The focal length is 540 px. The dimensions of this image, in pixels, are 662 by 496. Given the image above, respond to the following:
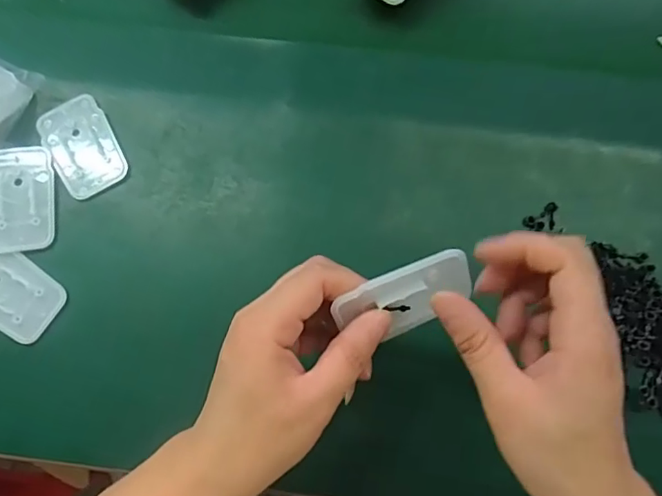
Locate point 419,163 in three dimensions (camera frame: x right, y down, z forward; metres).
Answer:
(0.061, -0.058, 0.372)

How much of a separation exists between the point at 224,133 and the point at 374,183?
108 mm

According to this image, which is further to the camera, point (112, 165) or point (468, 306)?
point (112, 165)

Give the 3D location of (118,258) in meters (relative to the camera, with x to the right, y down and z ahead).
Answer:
(-0.139, 0.007, 0.353)

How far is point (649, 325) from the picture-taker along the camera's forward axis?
33.6cm

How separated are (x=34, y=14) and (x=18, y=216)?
156 millimetres

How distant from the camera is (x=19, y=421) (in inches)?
13.24

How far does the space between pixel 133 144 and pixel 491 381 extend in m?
0.275

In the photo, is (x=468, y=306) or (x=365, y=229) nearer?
(x=468, y=306)

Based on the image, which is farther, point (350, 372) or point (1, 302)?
point (1, 302)

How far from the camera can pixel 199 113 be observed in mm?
371

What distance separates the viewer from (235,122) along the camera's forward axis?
36.8cm

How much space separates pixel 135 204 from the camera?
1.178ft

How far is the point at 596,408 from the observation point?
217 millimetres

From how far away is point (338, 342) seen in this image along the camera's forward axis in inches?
9.87

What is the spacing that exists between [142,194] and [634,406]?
343 mm

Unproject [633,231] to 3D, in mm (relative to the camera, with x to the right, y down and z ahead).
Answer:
(196, -11, 350)

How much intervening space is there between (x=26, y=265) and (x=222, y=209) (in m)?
0.129

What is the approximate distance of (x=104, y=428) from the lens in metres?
0.344

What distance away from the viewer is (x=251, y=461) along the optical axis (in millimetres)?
229

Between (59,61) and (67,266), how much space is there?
0.481 feet
